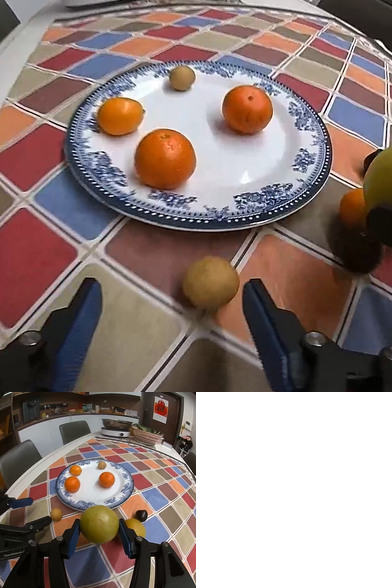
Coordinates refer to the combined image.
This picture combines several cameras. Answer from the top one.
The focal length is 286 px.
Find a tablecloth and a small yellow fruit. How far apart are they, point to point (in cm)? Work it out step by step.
Tablecloth: at (18, 263), depth ≈ 16.1 cm
Small yellow fruit: at (210, 282), depth ≈ 13.1 cm
Difference in the image plane ≈ 11.6 cm
Depth difference = 16.1 - 13.1 = 3.0 cm
Total distance = sqrt(difference in the image plane^2 + depth difference^2) = sqrt(11.6^2 + 3.0^2) = 12.0 cm
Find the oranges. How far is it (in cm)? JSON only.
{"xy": [165, 160], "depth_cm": 16.8}
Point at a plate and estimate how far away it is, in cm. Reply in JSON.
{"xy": [310, 193], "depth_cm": 17.1}
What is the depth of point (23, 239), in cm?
17.1
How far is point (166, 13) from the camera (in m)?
0.47
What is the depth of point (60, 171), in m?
0.21
